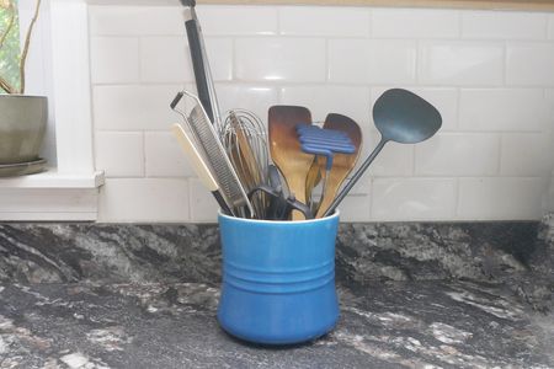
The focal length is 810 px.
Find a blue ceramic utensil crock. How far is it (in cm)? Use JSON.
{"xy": [278, 279], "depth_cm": 101.5}
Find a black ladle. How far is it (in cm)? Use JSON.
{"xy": [397, 128], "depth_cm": 113.9}
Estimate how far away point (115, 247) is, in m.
1.241
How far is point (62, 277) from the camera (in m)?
1.242
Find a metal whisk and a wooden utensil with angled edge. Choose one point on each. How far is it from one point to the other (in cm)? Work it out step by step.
Metal whisk: at (248, 153), depth ≈ 109.8 cm
Wooden utensil with angled edge: at (289, 148), depth ≈ 107.7 cm
Difference in the image plane ≈ 5.7 cm
Depth difference = 109.8 - 107.7 = 2.1 cm
Total distance = sqrt(difference in the image plane^2 + depth difference^2) = sqrt(5.7^2 + 2.1^2) = 6.1 cm
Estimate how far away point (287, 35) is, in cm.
121.6
